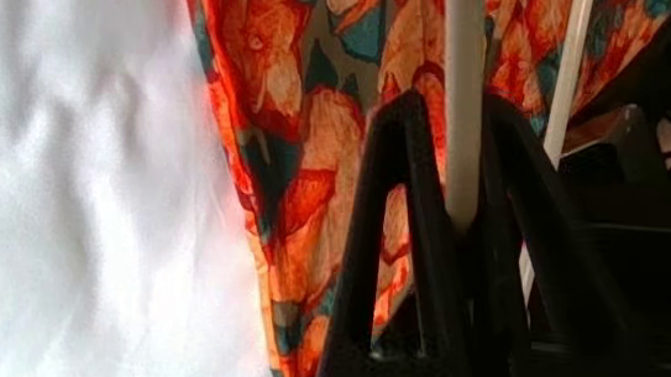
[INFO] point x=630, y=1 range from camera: 58.3 centimetres
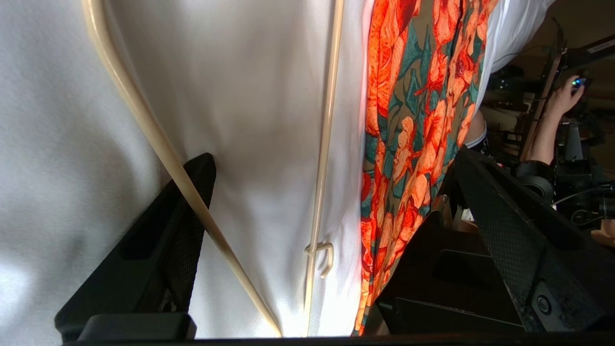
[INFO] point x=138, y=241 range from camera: 8.4 centimetres
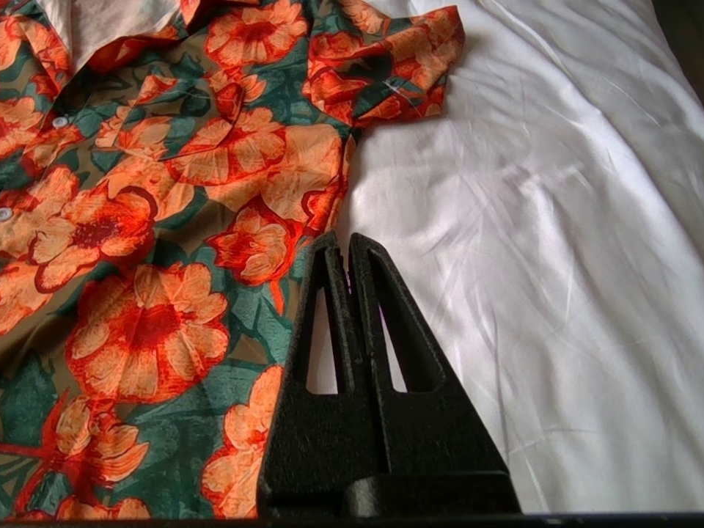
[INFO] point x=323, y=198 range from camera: 35.7 centimetres
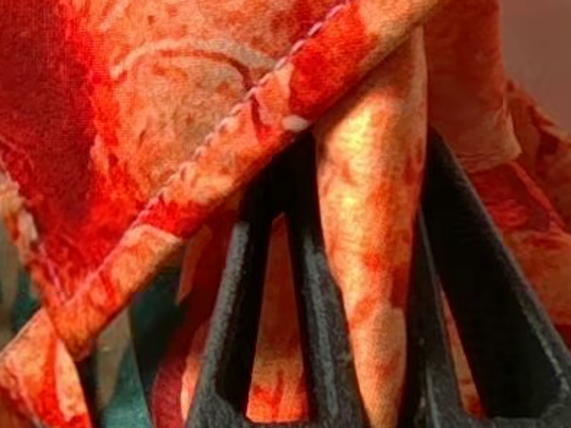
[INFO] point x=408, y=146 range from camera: 9.0 centimetres
